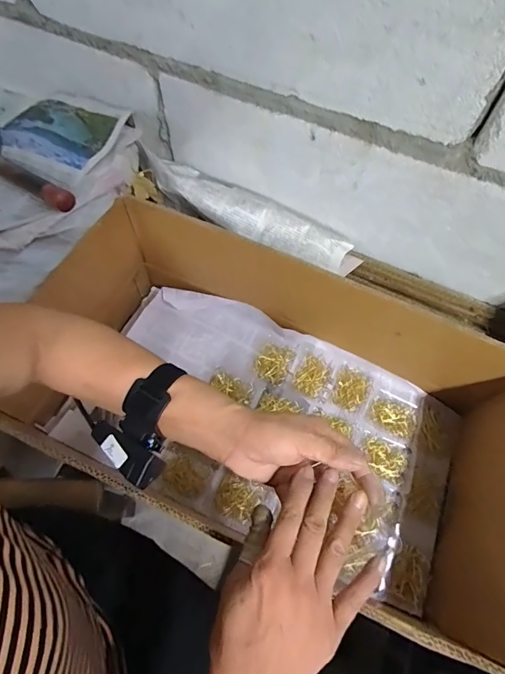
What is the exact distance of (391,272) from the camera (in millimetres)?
598

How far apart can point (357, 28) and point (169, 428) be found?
1.387 ft

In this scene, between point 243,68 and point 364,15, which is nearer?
point 364,15

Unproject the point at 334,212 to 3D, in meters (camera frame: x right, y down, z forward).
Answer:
(0.122, -0.187, 0.558)

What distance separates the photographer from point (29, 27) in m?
0.54

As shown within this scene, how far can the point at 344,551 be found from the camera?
294 millimetres

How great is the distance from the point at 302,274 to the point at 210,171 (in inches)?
9.72

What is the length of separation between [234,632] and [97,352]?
0.772 feet

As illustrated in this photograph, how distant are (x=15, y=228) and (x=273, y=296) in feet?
1.15

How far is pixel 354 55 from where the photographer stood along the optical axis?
38.0 cm

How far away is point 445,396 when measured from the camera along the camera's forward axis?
605mm

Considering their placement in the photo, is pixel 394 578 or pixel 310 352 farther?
pixel 310 352

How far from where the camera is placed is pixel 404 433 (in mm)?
594

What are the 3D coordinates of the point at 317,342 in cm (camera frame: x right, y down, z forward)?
(11.2, 0.8, 64.6)

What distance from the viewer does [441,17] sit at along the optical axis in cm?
32.4

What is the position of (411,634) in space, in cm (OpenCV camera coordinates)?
(13.7, 25.3, 33.5)

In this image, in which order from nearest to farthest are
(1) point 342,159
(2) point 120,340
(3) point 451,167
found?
(2) point 120,340 → (3) point 451,167 → (1) point 342,159

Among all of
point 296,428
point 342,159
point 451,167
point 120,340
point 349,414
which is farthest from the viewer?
point 349,414

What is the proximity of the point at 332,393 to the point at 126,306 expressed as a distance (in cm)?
37.8

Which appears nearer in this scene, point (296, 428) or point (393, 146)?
point (296, 428)

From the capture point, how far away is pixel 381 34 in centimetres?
35.6

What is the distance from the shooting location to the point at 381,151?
1.486 ft

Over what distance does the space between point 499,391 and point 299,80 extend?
484mm
